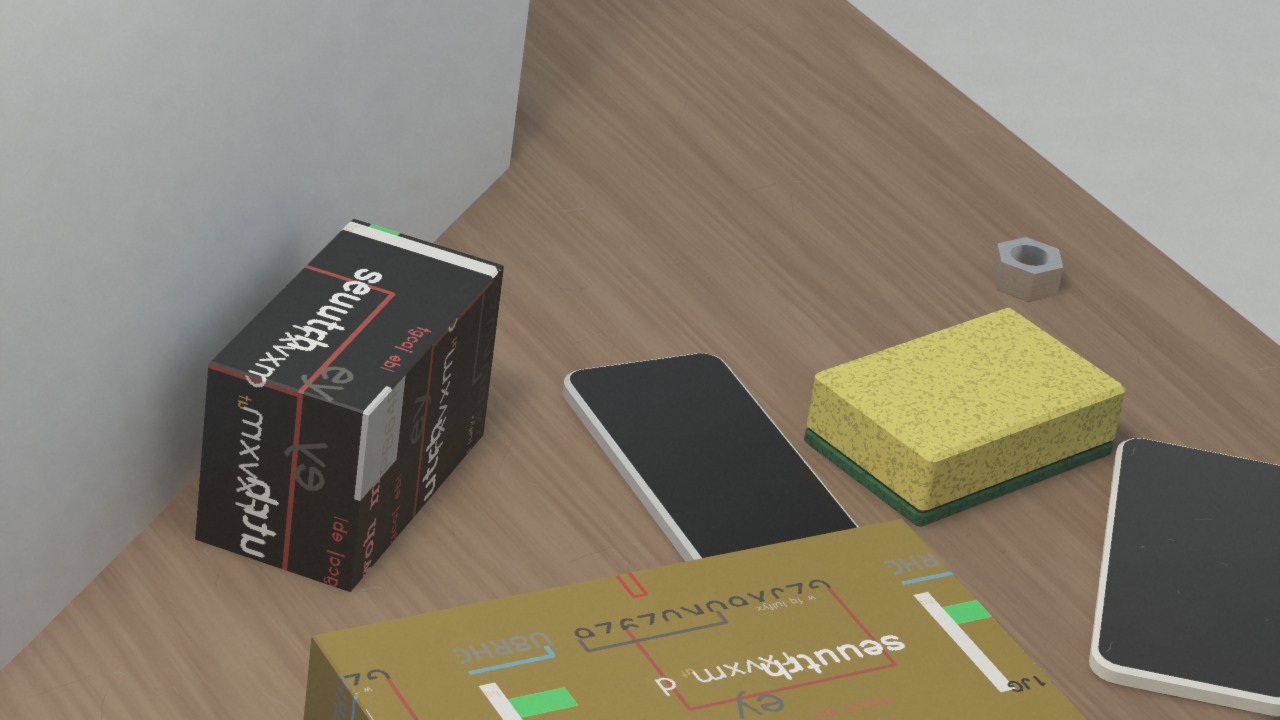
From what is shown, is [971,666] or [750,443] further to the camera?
[750,443]

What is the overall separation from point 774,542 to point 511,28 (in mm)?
284

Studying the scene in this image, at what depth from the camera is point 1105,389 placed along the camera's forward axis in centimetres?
145.2

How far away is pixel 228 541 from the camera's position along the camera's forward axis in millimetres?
1344

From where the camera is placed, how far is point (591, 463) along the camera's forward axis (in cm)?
142.3

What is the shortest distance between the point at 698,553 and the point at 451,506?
0.093 meters

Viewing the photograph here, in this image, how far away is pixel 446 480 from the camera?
1402 mm

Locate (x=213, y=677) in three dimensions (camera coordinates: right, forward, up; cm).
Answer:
(-14.3, 128.5, -10.6)

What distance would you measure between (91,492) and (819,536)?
0.247 m

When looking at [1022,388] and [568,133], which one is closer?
[1022,388]

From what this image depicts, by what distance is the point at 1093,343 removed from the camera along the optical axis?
5.059ft

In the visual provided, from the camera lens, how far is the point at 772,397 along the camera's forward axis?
1477mm

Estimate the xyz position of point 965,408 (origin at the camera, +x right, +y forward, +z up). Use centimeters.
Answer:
(12.1, 142.8, -1.8)

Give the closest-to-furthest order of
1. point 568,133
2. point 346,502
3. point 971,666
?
1. point 971,666
2. point 346,502
3. point 568,133

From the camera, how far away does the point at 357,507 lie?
131.6cm

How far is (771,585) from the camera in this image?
4.126 ft

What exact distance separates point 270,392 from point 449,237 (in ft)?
0.838
